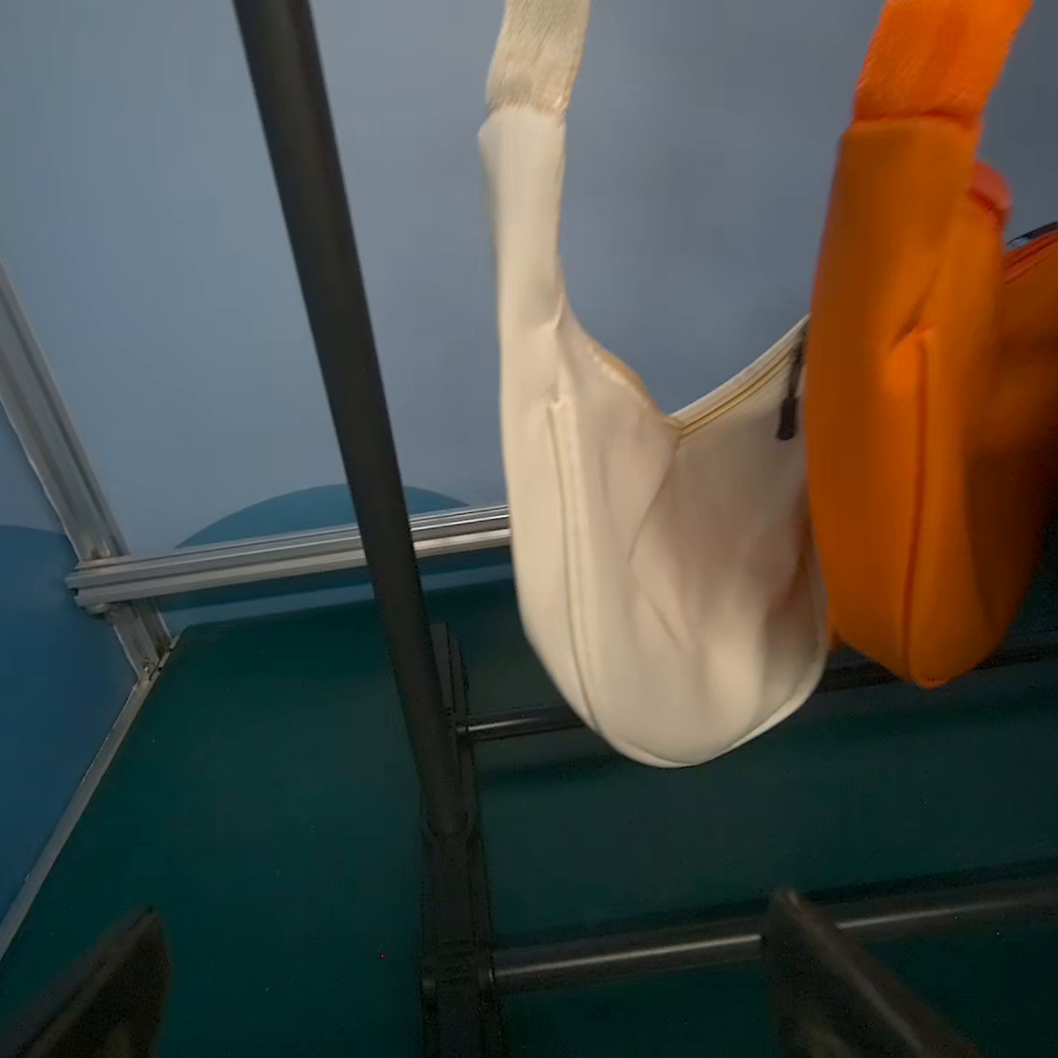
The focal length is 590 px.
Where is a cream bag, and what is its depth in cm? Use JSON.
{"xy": [673, 604], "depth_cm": 22.2}
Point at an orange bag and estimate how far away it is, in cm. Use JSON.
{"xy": [955, 346], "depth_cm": 14.7}
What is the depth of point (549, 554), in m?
0.168
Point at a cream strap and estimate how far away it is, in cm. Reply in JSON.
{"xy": [537, 53], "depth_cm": 12.9}
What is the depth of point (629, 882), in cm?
33.0
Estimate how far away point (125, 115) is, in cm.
41.4
